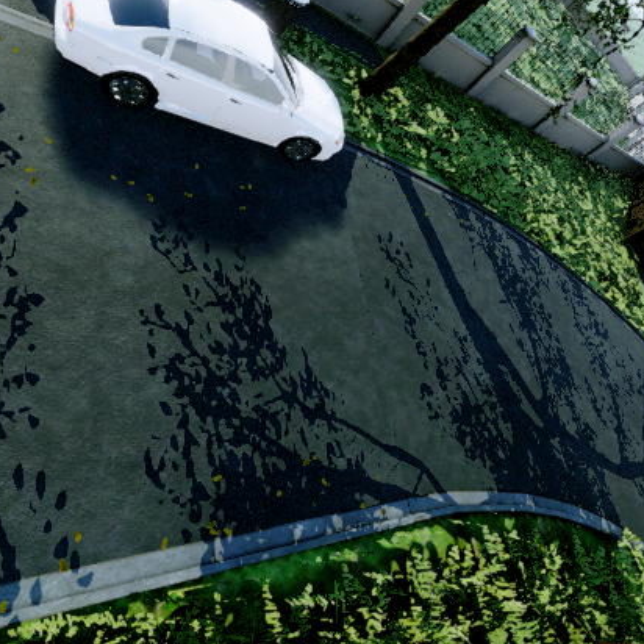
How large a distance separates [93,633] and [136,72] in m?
6.26

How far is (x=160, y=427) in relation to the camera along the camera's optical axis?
5.82 metres

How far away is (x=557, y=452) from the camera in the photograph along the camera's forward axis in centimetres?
962

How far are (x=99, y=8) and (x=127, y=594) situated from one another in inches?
261

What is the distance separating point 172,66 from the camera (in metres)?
6.75

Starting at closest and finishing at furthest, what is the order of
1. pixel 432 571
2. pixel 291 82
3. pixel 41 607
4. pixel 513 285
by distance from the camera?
pixel 41 607, pixel 432 571, pixel 291 82, pixel 513 285

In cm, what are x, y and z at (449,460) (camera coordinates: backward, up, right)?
(-797, -214, 205)

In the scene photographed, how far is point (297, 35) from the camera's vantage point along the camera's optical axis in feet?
34.1

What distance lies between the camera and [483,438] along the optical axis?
339 inches

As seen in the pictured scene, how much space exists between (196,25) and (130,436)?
17.3 ft

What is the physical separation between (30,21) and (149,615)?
24.4 feet

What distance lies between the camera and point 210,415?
617cm

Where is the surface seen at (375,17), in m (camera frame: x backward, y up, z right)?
(-11.94, 7.78, 1.39)

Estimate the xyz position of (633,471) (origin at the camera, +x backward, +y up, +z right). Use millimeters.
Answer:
(-10936, -3358, 7096)

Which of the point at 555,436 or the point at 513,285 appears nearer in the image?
the point at 555,436

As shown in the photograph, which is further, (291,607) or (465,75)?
(465,75)

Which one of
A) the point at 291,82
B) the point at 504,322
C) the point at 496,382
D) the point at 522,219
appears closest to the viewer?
the point at 291,82

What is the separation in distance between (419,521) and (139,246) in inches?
207

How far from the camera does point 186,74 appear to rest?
22.6 ft

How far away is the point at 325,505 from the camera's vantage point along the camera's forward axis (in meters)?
6.54

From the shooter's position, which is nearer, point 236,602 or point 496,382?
point 236,602

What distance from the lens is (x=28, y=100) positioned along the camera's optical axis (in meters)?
6.50

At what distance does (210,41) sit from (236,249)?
2.85 m
